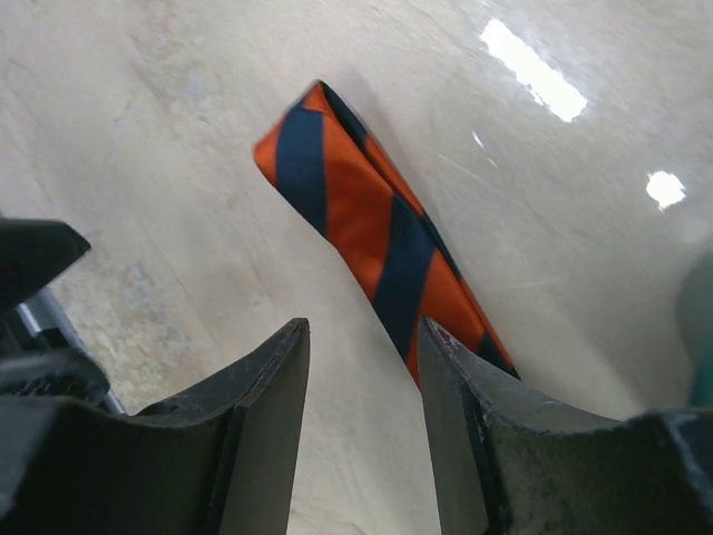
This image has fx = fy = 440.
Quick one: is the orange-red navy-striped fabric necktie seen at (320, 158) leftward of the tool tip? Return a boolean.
true

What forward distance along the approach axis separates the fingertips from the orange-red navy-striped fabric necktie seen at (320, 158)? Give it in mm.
41 millimetres or so.

